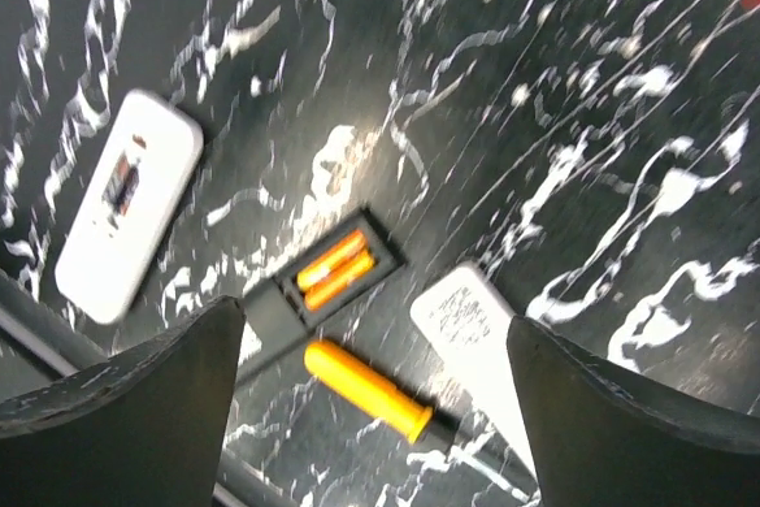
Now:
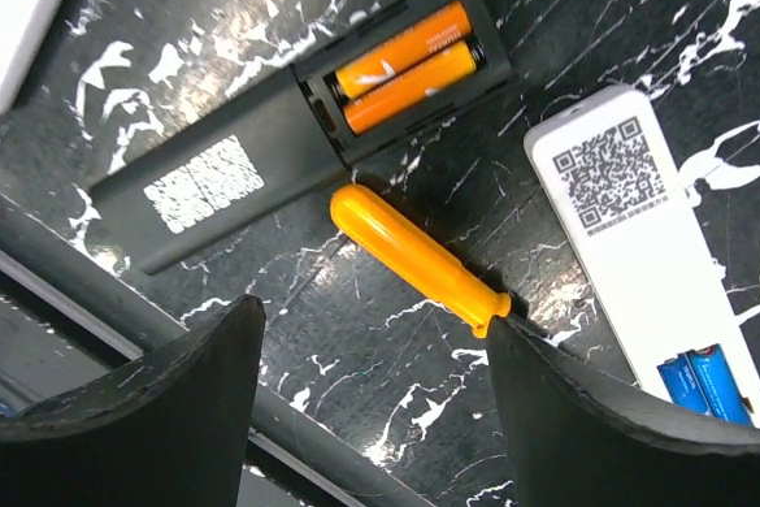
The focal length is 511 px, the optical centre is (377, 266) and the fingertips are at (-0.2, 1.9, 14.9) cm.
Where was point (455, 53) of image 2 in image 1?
[361, 257]
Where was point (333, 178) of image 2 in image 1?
[304, 338]
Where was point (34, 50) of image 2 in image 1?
[141, 279]
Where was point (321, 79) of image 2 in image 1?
[289, 280]
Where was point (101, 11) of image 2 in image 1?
[175, 253]
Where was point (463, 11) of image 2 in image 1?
[361, 234]
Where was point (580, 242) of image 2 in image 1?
[452, 366]
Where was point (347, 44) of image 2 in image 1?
[301, 261]
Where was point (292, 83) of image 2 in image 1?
[273, 285]
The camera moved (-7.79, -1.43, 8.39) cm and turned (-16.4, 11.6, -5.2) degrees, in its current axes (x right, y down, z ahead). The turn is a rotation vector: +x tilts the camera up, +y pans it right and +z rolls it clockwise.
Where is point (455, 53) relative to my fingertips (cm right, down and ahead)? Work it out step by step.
Same point in image 1: (361, 257)
Lens distortion: small
Corrected for the turn = (361, 257) rotated by (16.4, -11.6, 5.2) degrees = (259, 96)
Shift in x = 259 - 455 = -196 px
Pixels from centre = 259 - 377 = -118 px
Depth = (focal length * move right - pixels from centre * move ahead) / shift = (511 * (-7.79) - (-118) * 8.39) / (-196) = (-3980.69 - (-990.02)) / (-196) = -2990.67 / (-196) = 15.3 cm
Right of the camera = (x - centre x) * depth / focal length = (455 - 377) * 15.3 / 511 = 2.3 cm
Down from the camera = (y - centre y) * depth / focal length = (53 - 266) * 15.3 / 511 = -6.4 cm
From the fingertips = (right, down, depth) - fingertips = (2.3, -6.4, 15.3) - (-0.2, 1.9, 14.9) = (2.5, -8.3, 0.4) cm
Would closing now pinch that exact spot? no
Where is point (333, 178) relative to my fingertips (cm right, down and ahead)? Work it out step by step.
Same point in image 1: (304, 338)
Lens distortion: small
Corrected for the turn = (304, 338) rotated by (16.4, -11.6, 5.2) degrees = (193, 178)
Shift in x = 193 - 333 = -140 px
Pixels from centre = 193 - 377 = -184 px
Depth = (focal length * move right - pixels from centre * move ahead) / shift = (511 * (-7.79) - (-184) * 8.39) / (-140) = (-3980.69 - (-1543.76)) / (-140) = -2436.93 / (-140) = 17.4 cm
Right of the camera = (x - centre x) * depth / focal length = (333 - 377) * 17.4 / 511 = -1.5 cm
Down from the camera = (y - centre y) * depth / focal length = (178 - 266) * 17.4 / 511 = -3.0 cm
From the fingertips = (right, down, depth) - fingertips = (-1.5, -3.0, 17.4) - (-0.2, 1.9, 14.9) = (-1.3, -4.9, 2.5) cm
Would closing now pinch that exact spot? no
